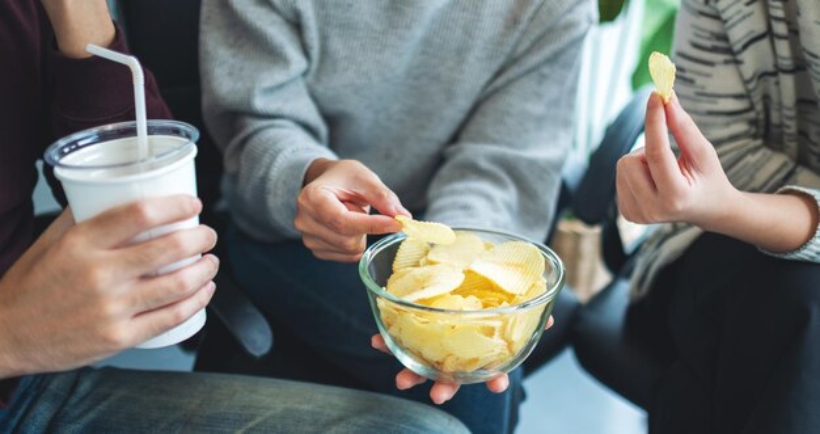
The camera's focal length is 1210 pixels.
Q: Measure the straight-line distance from the spot at 84,243 to the white plastic cup located at 129,181.
A: About 4.7 centimeters
Q: How far back from the lens is the spot at 464,282?
A: About 82.3 centimeters
Q: Compare the white plastic cup with the spot at 755,217: which one is closer to the camera?
A: The white plastic cup
Q: Estimate the camera's range to the spot at 328,202.
A: About 87.6 centimeters
